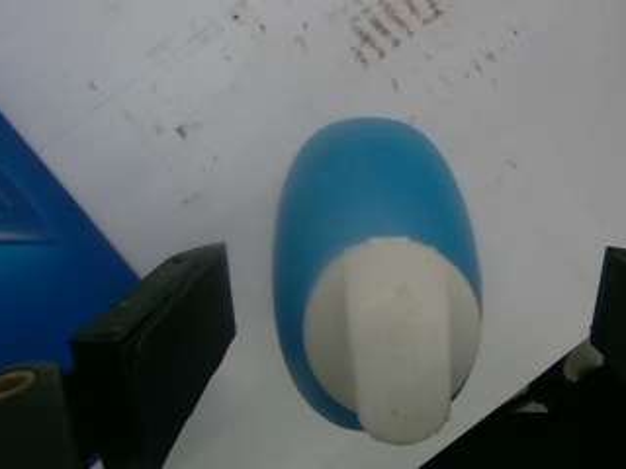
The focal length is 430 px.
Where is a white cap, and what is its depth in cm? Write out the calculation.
Location: (392, 315)
Endpoints: (333, 397), (459, 271)
Size in pixels = √((459 − 333)² + (397 − 271)²) = 178 px
Real size ≈ 3.2 cm
Depth = focal length × real size / size in pixels = 430 × 3.2 / 178 = 7.7 cm
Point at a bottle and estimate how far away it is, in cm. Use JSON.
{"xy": [378, 270], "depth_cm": 7.6}
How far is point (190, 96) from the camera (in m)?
0.254
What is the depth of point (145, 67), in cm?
25.2
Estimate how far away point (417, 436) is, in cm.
6.9
